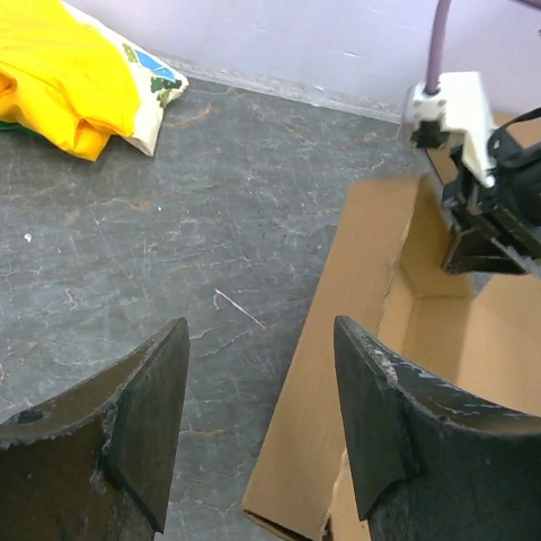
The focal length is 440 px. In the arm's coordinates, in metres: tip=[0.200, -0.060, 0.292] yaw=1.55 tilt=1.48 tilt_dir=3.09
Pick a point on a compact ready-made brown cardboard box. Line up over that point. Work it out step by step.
Compact ready-made brown cardboard box: at (452, 335)
Spot straight below the gripper: (161, 472)
Gap right in the image: about 0.263 m
Gap up in the image: about 0.125 m
Image right, in the arm's axes = (cos(yaw), sin(yaw)) = (cos(1.55), sin(1.55)) = (0.021, 1.000)
Image up, in the arm's axes = (-sin(yaw), cos(yaw)) = (-1.000, 0.021)
Move = gap right * image right + gap up * image up = 0.263 * (0.021, 1.000) + 0.125 * (-1.000, 0.021) = (-0.119, 0.266) m
Goal = tip + move = (0.200, -0.060) + (-0.119, 0.266) = (0.081, 0.206) m
Distance to move = sqrt((-0.119)^2 + 0.266^2) = 0.291 m
Lined up before the move (within 0.02 m)? 0.291 >= 0.02, so no
